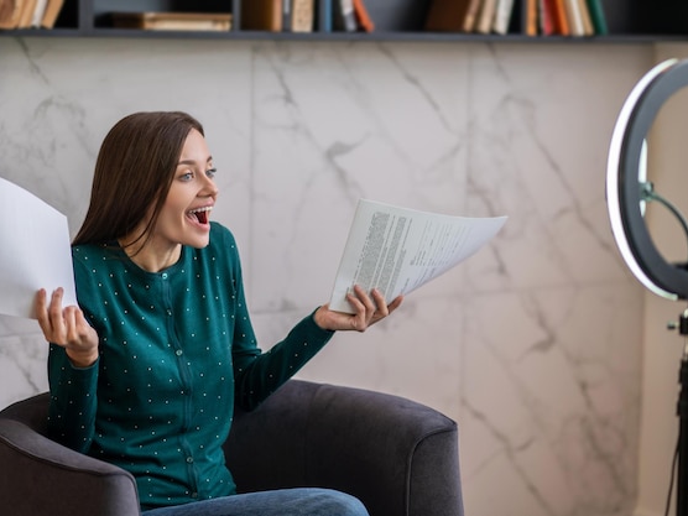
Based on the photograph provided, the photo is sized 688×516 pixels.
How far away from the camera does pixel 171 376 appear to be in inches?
79.6

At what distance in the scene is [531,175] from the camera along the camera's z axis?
317 cm

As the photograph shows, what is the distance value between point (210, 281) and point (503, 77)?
1.22 metres

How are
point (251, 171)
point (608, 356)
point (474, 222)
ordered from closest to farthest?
point (474, 222), point (251, 171), point (608, 356)

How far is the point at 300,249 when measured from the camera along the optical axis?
9.34 ft

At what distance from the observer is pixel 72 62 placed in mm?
2491

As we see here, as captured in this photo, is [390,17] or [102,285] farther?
[390,17]

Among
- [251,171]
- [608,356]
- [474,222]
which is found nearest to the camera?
[474,222]

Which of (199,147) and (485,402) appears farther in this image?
(485,402)

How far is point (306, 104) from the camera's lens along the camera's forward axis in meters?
2.80

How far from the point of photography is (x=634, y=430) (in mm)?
3454

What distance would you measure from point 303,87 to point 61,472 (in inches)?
49.8

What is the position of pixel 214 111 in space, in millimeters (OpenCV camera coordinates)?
(-274, -310, 2680)

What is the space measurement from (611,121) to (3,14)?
1657mm

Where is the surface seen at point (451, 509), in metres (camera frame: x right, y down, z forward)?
(0.17, 0.41, 2.06)

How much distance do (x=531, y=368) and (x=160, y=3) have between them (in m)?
1.35

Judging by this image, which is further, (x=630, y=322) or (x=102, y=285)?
(x=630, y=322)

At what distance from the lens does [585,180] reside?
3.26m

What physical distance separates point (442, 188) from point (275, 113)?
1.63 feet

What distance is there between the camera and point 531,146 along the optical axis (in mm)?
3155

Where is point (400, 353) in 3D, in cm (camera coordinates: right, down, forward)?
(14, 23, 303)

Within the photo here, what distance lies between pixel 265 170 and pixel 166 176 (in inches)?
30.8

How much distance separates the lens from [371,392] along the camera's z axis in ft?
7.39
